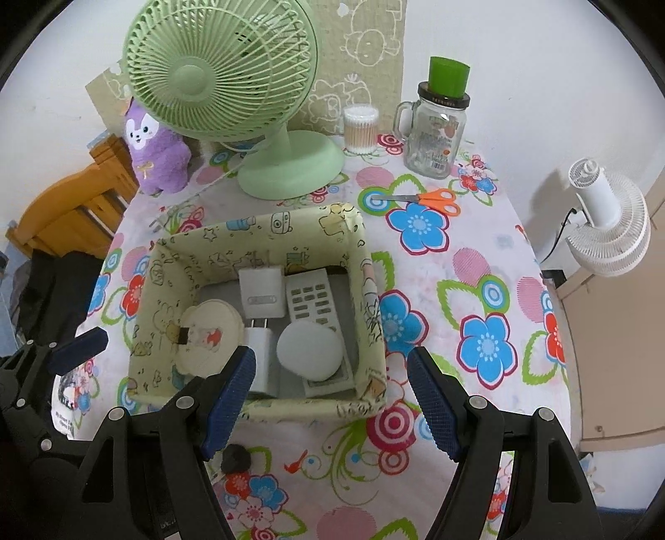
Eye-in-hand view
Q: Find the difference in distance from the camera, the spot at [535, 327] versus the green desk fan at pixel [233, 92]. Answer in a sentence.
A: From the viewpoint, the spot at [535, 327] is farther than the green desk fan at pixel [233, 92] by approximately 6.7 centimetres.
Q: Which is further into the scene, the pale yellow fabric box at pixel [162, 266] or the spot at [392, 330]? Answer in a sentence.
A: Between the spot at [392, 330] and the pale yellow fabric box at pixel [162, 266], the one that lies farther from the camera is the spot at [392, 330].
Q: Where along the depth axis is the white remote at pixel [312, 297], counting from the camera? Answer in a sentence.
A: The range from the camera to the white remote at pixel [312, 297] is 24.0 centimetres.
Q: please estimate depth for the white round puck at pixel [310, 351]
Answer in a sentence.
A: The estimated depth of the white round puck at pixel [310, 351] from the camera is 20.0 centimetres.
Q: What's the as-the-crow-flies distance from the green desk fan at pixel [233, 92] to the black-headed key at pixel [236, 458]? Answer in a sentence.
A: The direct distance between the green desk fan at pixel [233, 92] and the black-headed key at pixel [236, 458] works out to 34.1 centimetres.
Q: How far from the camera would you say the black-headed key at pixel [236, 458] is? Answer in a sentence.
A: From where the picture was taken, the black-headed key at pixel [236, 458] is about 19.6 centimetres away.
